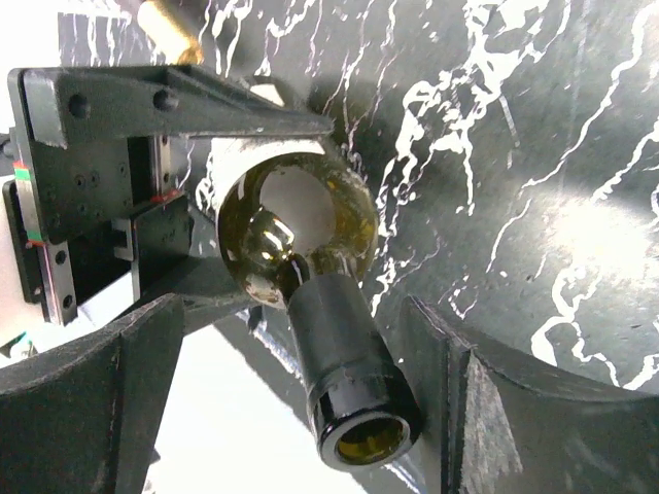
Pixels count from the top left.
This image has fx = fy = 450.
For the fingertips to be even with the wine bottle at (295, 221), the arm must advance 42 mm.
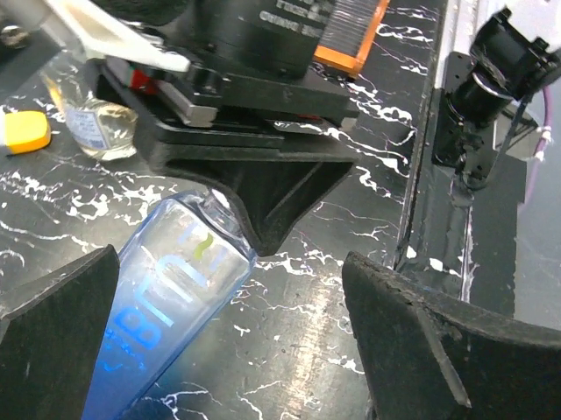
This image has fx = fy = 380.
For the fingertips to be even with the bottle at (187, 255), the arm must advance 25 mm.
